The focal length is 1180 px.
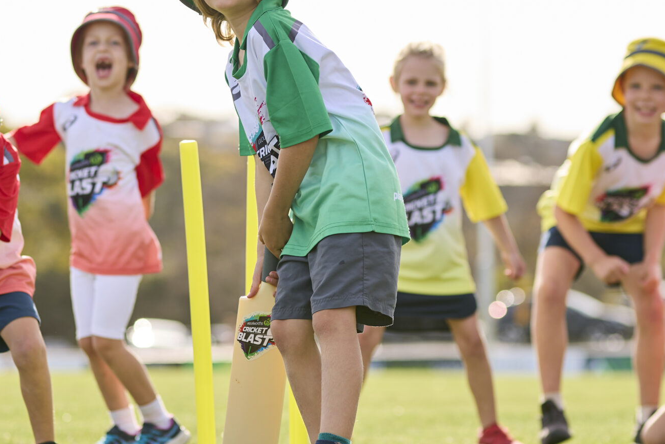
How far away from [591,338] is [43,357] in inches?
1156

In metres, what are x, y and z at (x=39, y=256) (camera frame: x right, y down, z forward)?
(-7.36, 0.87, 29.39)

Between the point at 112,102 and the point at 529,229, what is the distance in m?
32.8

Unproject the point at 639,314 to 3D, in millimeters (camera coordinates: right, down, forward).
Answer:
(1562, 467, 6178)

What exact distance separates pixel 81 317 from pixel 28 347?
4.05 feet

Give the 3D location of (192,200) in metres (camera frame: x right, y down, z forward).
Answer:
(-0.44, -0.07, 3.67)

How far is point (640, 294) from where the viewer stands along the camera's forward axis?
6049 millimetres

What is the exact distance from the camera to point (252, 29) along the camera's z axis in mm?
3217

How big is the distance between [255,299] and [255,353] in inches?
6.2

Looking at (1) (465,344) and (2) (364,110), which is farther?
(1) (465,344)

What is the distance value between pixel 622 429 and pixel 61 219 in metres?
26.8

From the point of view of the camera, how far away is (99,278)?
5.25 meters

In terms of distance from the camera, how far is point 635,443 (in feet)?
19.4

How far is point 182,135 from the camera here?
43.8 meters

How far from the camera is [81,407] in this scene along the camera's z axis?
8.02 m

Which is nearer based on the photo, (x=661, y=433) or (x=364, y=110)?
(x=364, y=110)

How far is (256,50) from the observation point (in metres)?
3.20

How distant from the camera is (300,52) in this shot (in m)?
3.17

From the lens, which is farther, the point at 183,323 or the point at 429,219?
the point at 183,323

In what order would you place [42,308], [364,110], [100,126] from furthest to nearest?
[42,308], [100,126], [364,110]

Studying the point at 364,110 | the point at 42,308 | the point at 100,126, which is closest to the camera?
the point at 364,110

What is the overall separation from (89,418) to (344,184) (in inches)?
172

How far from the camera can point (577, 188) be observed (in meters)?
5.92
